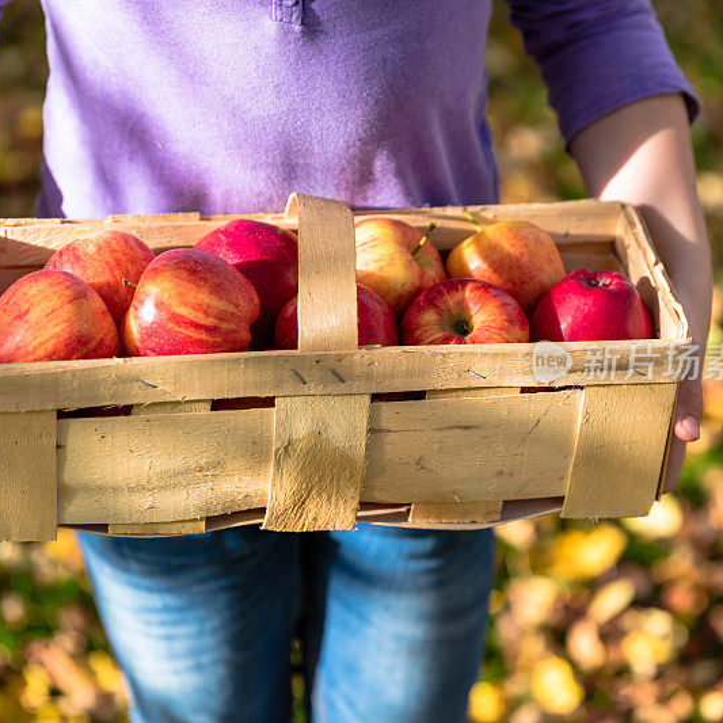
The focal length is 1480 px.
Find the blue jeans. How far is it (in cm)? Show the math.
Position in the image: (278, 586)
Edge pixels: (103, 619), (486, 623)
Apparent size = sqrt((486 - 103)**2 + (623 - 619)**2) = 383 px
True size ~ 25.5 cm
Distance = focal length * true size / apparent size = 1480 * 25.5 / 383 = 98.5 cm
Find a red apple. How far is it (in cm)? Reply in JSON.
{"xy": [48, 322], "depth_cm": 78.8}
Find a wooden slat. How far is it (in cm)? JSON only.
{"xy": [270, 373], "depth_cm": 77.4}
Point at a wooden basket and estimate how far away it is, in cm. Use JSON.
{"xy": [314, 411], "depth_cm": 78.5}
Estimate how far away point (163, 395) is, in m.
0.772
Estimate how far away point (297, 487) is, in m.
0.812
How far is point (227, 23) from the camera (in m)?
0.839
